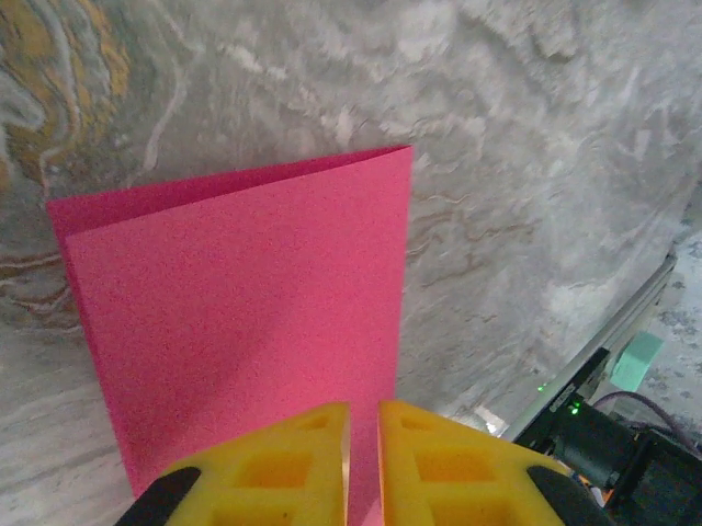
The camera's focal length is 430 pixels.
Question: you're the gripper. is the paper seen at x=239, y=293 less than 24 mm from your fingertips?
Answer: No.

